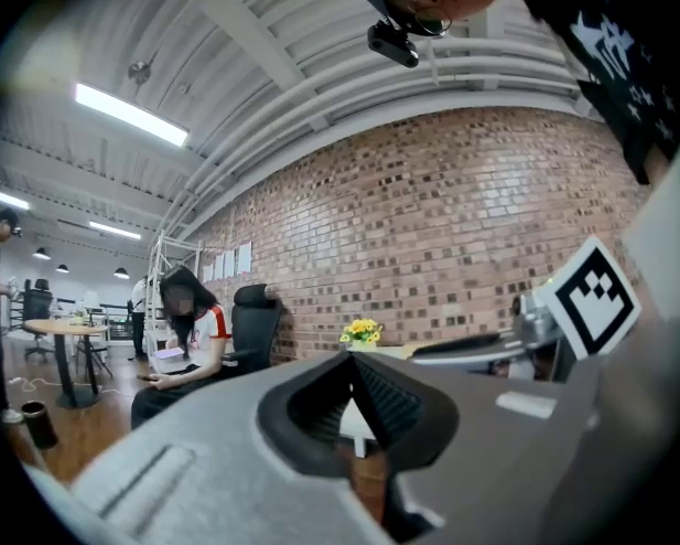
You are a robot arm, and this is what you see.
Query: Estimate depth: the spot at pixel (x=262, y=346).
[A] 94.9 centimetres [B] 35.7 centimetres [C] 58.2 centimetres
Result: [A] 94.9 centimetres
Query: How far into the scene is the spot at pixel (x=233, y=241), counting from the camera?
[A] 154.9 centimetres [B] 93.8 centimetres
Result: [A] 154.9 centimetres
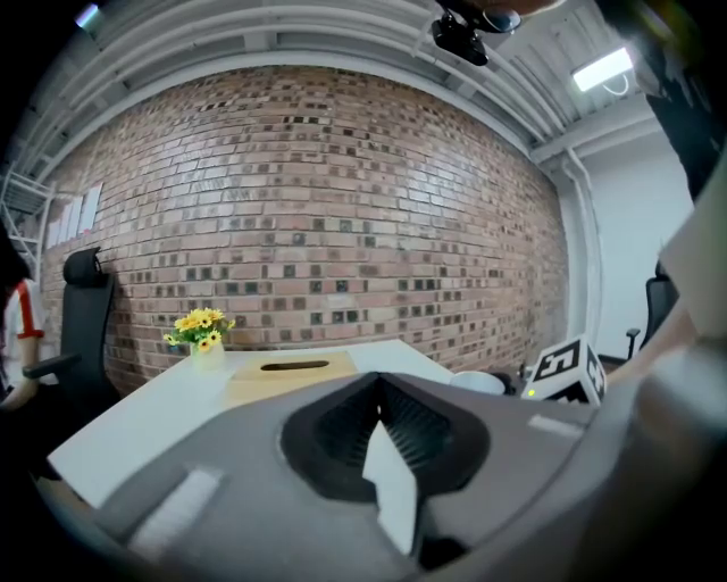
Query: Estimate depth: the spot at pixel (x=502, y=350).
[A] 194.6 centimetres [B] 92.1 centimetres
Result: [B] 92.1 centimetres
Query: How far into the scene is the spot at pixel (x=367, y=289), counting from the camera?
[A] 131.1 centimetres [B] 31.9 centimetres [C] 64.7 centimetres [D] 15.7 centimetres
Result: [C] 64.7 centimetres
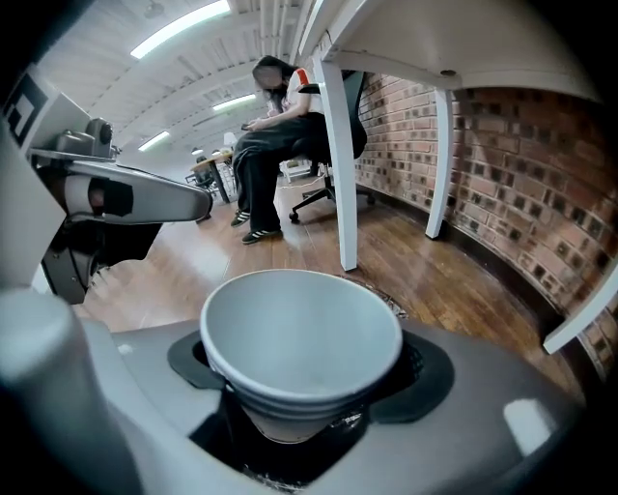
Query: Estimate depth: the spot at pixel (x=200, y=236).
[A] 119.4 centimetres [B] 257.0 centimetres [C] 55.5 centimetres [D] 25.8 centimetres
Result: [A] 119.4 centimetres
Query: How far into the scene is the spot at pixel (x=200, y=294), counting from the camera?
[A] 56.7 centimetres [B] 90.0 centimetres [C] 142.8 centimetres
Result: [A] 56.7 centimetres
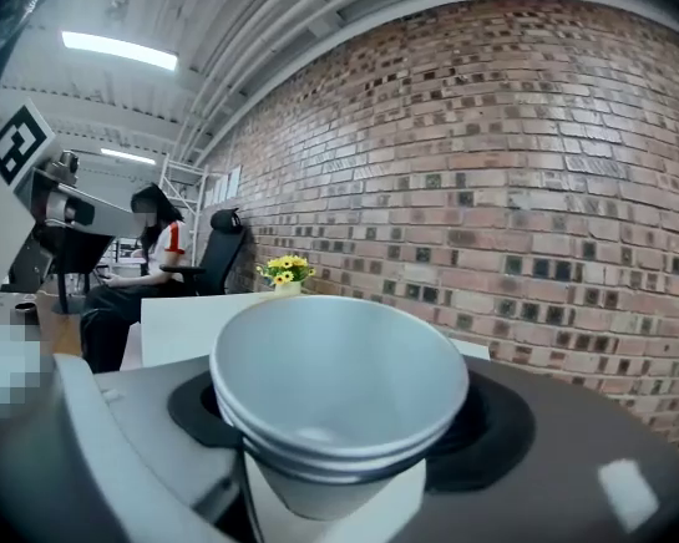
Query: Estimate depth: the spot at pixel (x=459, y=162).
[A] 28.5 centimetres [B] 43.9 centimetres [C] 18.5 centimetres
Result: [B] 43.9 centimetres
Query: How far into the scene is the spot at pixel (x=467, y=330), counting from the camera?
[A] 72.9 centimetres [B] 44.6 centimetres
Result: [B] 44.6 centimetres
